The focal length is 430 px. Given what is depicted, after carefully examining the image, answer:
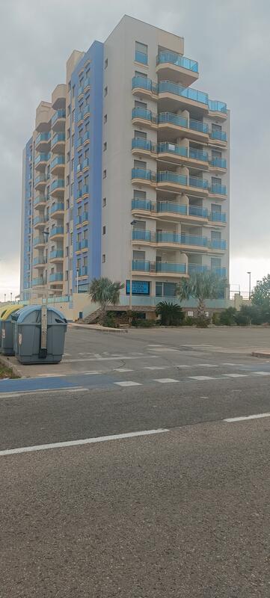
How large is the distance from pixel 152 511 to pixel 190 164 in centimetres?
4399

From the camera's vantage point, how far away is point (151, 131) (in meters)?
42.4

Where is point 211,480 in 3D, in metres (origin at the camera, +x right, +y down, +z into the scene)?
(0.66, 1.57, 3.71)

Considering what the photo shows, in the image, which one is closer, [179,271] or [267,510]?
[267,510]

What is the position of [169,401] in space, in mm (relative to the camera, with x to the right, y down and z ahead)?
(574, 1703, 7145)

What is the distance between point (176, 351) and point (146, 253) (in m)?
25.3

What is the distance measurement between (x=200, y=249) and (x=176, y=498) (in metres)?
41.4

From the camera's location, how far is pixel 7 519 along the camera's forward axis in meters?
2.98

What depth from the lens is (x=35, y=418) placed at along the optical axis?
5.84 m

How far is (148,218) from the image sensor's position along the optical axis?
137 ft

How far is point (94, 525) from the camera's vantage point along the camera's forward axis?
2.90 meters

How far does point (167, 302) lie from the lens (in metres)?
41.3

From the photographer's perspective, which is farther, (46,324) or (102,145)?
(102,145)

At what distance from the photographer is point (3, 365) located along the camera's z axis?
469 inches

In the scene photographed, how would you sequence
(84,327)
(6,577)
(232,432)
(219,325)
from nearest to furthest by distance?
(6,577), (232,432), (84,327), (219,325)

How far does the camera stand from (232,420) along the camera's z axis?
5879 mm

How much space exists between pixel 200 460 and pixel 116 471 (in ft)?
2.86

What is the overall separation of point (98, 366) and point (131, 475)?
843 centimetres

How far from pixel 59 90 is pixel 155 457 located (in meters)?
58.6

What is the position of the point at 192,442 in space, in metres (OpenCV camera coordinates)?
(0.65, 1.62, 4.86)

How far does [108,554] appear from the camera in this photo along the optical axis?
256 centimetres

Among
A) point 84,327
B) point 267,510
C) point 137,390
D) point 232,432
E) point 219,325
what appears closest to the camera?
point 267,510

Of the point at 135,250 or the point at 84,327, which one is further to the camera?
the point at 135,250
